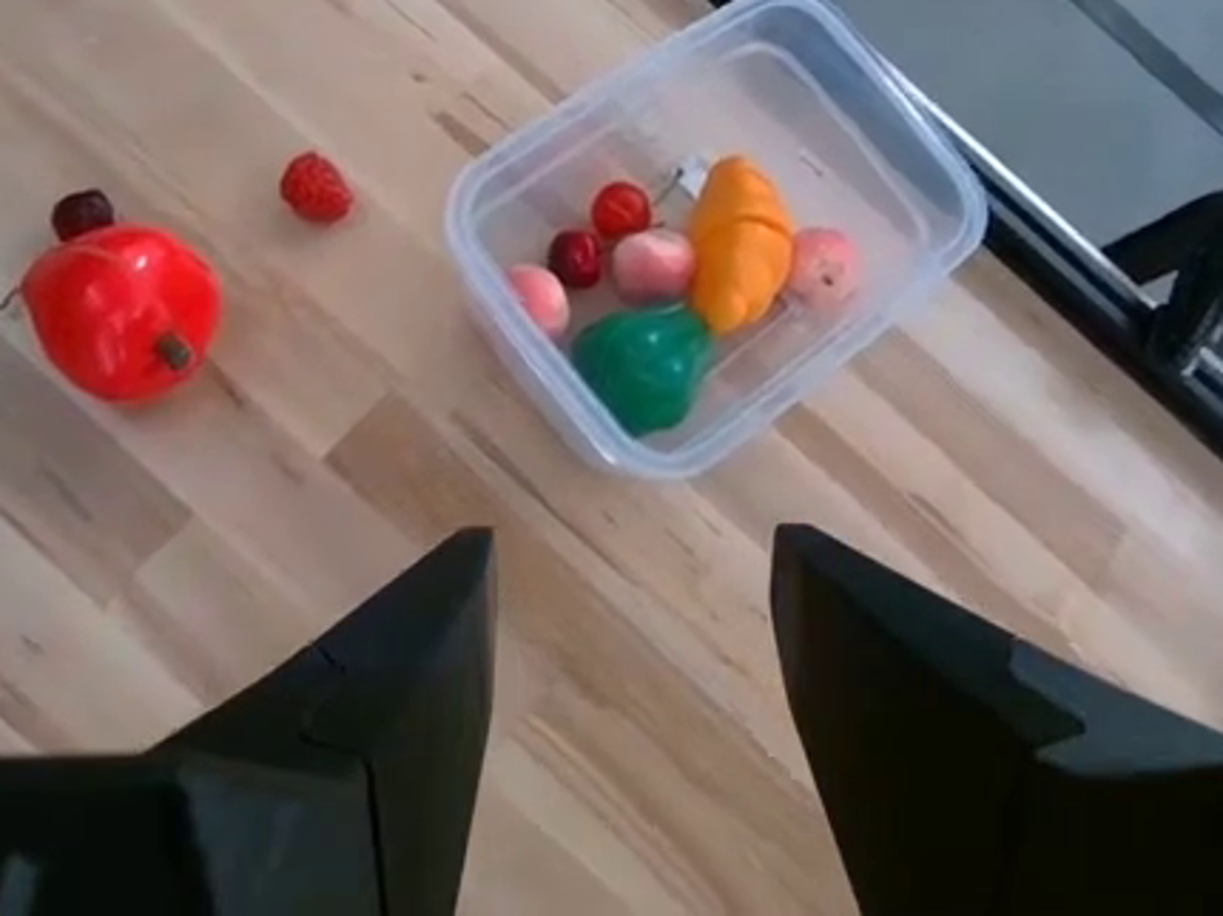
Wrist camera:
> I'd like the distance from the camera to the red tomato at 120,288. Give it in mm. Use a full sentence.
By my estimate, the red tomato at 120,288 is 293 millimetres from the camera.
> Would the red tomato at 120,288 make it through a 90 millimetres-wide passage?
Yes
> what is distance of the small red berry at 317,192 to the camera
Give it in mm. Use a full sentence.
In this image, the depth of the small red berry at 317,192 is roughly 350 millimetres.
